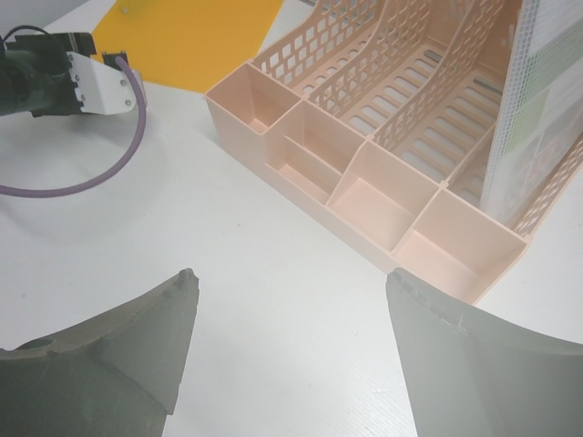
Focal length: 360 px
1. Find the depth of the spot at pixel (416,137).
That's 430 millimetres.
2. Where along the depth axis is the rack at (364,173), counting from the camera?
Maybe 371 millimetres.
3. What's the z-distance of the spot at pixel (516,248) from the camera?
The spot at pixel (516,248) sits about 296 millimetres away.
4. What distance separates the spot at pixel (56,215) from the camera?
I'd estimate 403 millimetres.
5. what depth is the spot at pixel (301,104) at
Roughly 353 millimetres.
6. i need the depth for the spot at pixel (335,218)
Looks like 353 millimetres.
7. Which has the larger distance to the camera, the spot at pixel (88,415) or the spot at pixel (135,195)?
The spot at pixel (135,195), I'd say.
